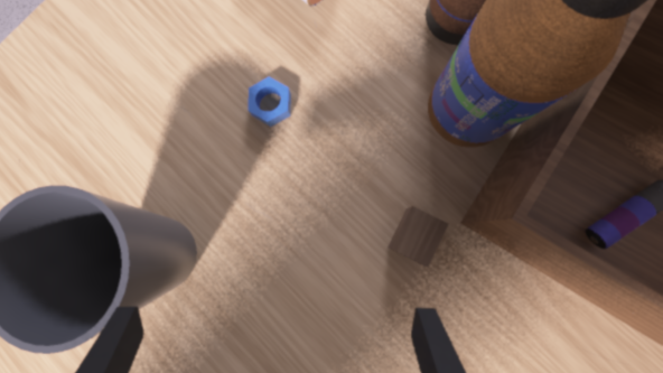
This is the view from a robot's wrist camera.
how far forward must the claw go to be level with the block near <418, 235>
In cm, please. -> 8.4 centimetres
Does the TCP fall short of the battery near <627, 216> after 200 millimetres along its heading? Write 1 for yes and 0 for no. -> 0
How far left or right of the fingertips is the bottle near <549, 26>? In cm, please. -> right: 9.0 centimetres
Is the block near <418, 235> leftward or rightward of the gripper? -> right
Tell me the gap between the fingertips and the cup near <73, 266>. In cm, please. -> 13.5 centimetres
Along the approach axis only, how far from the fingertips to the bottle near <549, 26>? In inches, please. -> 1.5 inches
